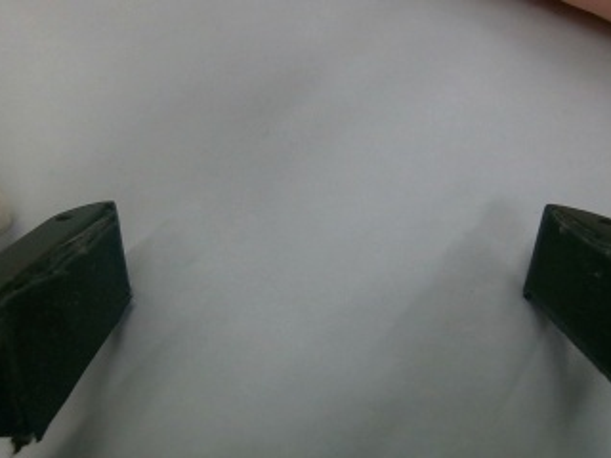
Operator: how far is the spot at (556,31) from the spot at (79,96) in real life
Measure in inches. A rough figure will do.
Robot: distance from the spot at (79,96) to the spot at (556,31) is roughly 6 inches
Operator: how far is the spot at (126,344) from the spot at (73,184) in real life
Measure in inches. A rough figure will do.
Robot: distance from the spot at (73,184) to the spot at (126,344) is roughly 2 inches
Operator: how far is the spot at (203,229) from the spot at (560,415) in real life
Measure in inches. A rough figure will do.
Robot: distance from the spot at (560,415) to the spot at (203,229) is roughly 4 inches
Operator: Which one's nearer, the spot at (203,229) or the spot at (556,31)?
Robot: Out of the spot at (203,229) and the spot at (556,31), closest to the camera is the spot at (203,229).
Operator: In this picture, how far from the camera is the spot at (547,56) (inches)? A rough figure will do.
Robot: From where the picture was taken, the spot at (547,56) is about 5 inches away.
Operator: Is the spot at (79,96) nearer than 3.5 inches to the camera or not?
Robot: no
Operator: In this image, is the spot at (560,415) over 2 inches away from the camera?
Robot: yes
Operator: What's the distance from my viewpoint to the spot at (126,344) (inches)? A rough figure will do.
Robot: From where the picture was taken, the spot at (126,344) is about 4 inches away.
